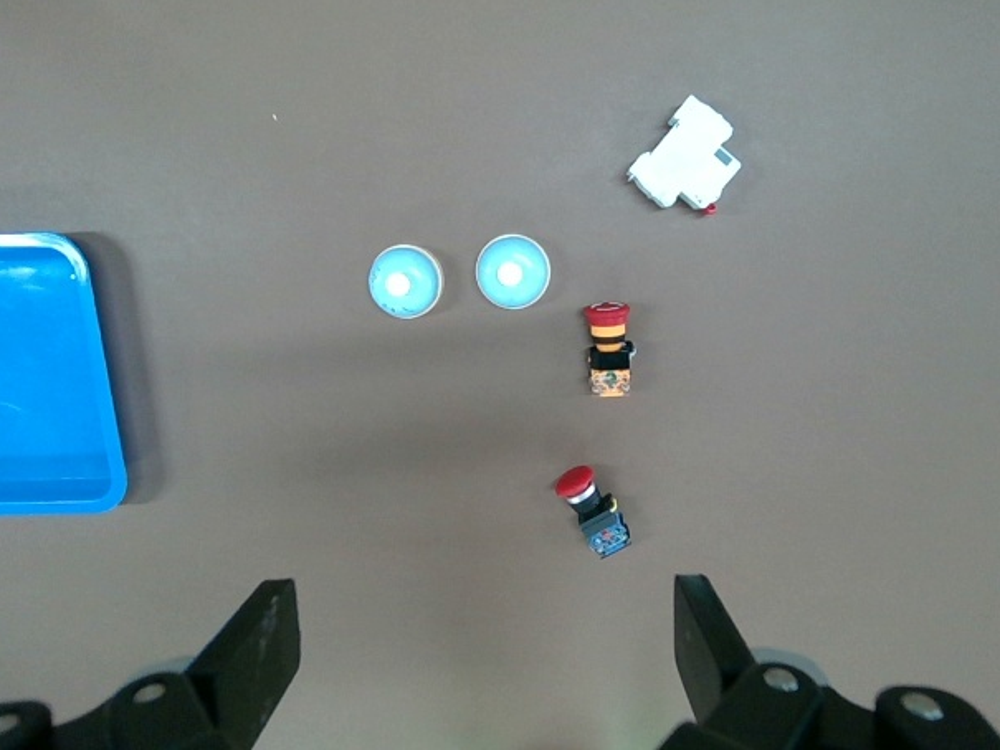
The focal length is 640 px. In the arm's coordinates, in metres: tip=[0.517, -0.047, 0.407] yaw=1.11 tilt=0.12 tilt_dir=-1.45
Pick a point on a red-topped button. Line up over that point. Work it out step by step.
Red-topped button: at (574, 484)
Spot straight below the gripper: (558, 338)
Error right in the picture ≈ 0.015 m
Error up in the picture ≈ -0.125 m
Picture right, in the arm's axes = (cos(yaw), sin(yaw)) = (cos(1.11), sin(1.11)) = (0.445, 0.896)
Picture up, in the arm's axes = (-sin(yaw), cos(yaw)) = (-0.896, 0.445)
Move = error right · picture right + error up · picture up = 0.015 · (0.445, 0.896) + (-0.125) · (-0.896, 0.445) = (0.119, -0.042) m
Target = tip + move = (0.517, -0.047) + (0.119, -0.042) = (0.636, -0.089) m
Length of the move = √(0.119² + (-0.042)²) = 0.126 m
Lined up before the move (within 0.02 m)? 0.126 ≥ 0.02, so no
